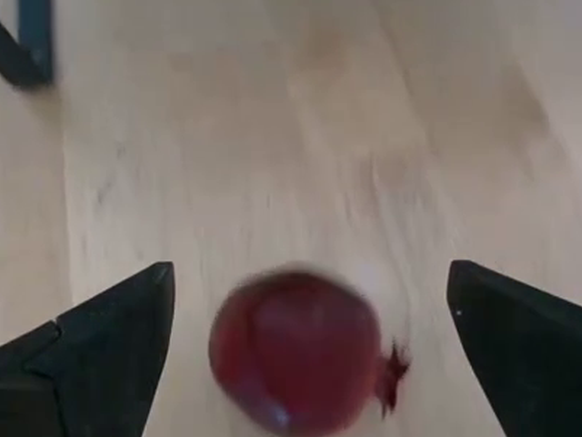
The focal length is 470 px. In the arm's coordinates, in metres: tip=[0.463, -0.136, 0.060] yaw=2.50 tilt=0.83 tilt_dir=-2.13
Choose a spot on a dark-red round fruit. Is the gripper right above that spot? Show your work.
Dark-red round fruit: pixel (296, 354)
Spot straight below the gripper: (310, 295)
Error right in the image ~ -0.004 m
Error up in the image ~ -0.014 m
Image right, in the arm's axes = (cos(yaw), sin(yaw)) = (cos(2.50), sin(2.50)) = (-0.801, 0.598)
Image up, in the arm's axes = (-sin(yaw), cos(yaw)) = (-0.598, -0.801)
Move = error right * image right + error up * image up = -0.004 * (-0.801, 0.598) + (-0.014) * (-0.598, -0.801) = (0.012, 0.009) m
Target = tip + move = (0.463, -0.136) + (0.012, 0.009) = (0.475, -0.127) m
Distance to move = sqrt(0.012**2 + 0.009**2) = 0.015 m
Lined up (within 0.02 m)? 0.015 < 0.02, so yes
